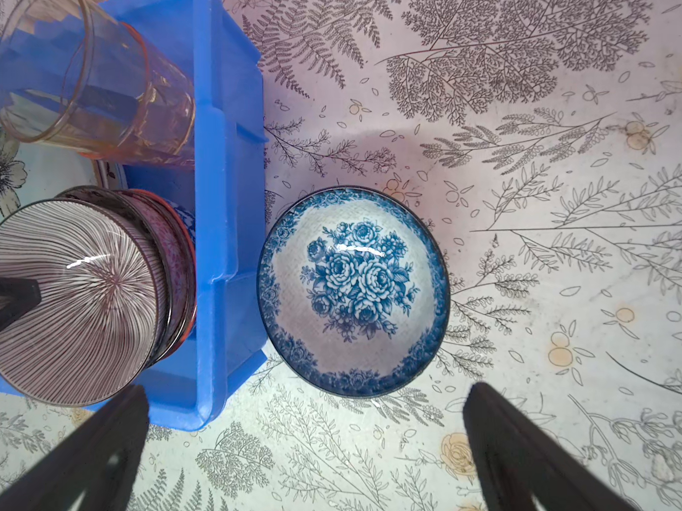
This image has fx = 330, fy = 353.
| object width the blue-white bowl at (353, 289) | 0.116 m |
